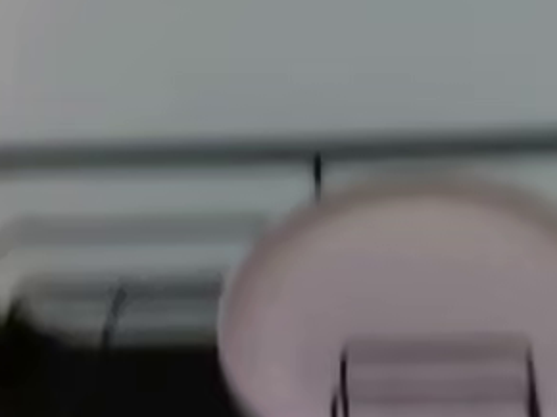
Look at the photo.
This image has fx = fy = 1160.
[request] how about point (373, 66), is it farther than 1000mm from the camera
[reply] no
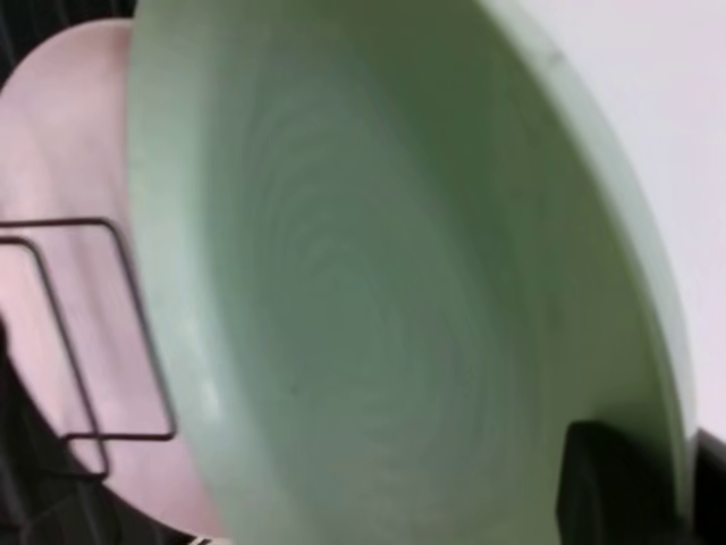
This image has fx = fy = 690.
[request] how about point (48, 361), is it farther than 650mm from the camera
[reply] no
